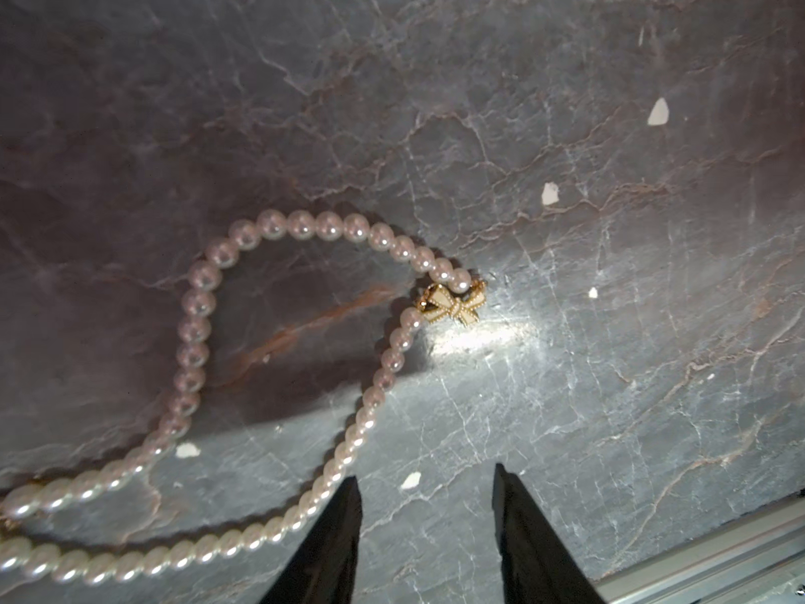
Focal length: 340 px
Moving forward 70 mm along where it's aimed, does the hand stay short of the gold bow clasp at column 438, row 305? (Y/N) N
How far must I translate sideways so my jaws align with the gold bow clasp at column 438, row 305? [millimeters] No need to be exact. Answer in a sentence. The arm's lateral step to align the jaws with the gold bow clasp at column 438, row 305 is 3 mm right.
